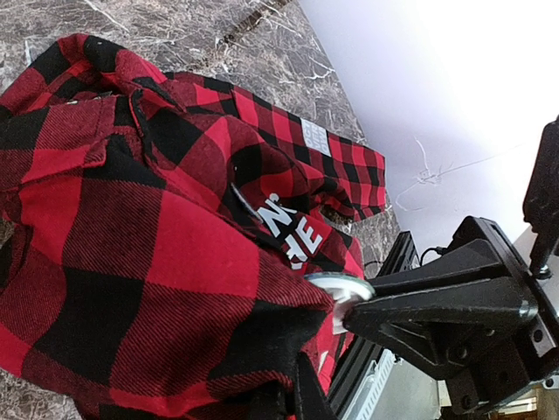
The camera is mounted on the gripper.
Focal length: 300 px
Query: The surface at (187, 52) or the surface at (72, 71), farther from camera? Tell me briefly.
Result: Farther: the surface at (187, 52)
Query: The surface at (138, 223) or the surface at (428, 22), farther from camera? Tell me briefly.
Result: Farther: the surface at (428, 22)
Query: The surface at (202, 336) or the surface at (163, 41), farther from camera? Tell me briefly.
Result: Farther: the surface at (163, 41)
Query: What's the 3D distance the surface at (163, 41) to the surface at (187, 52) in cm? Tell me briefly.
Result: Best guess: 3.2 centimetres.
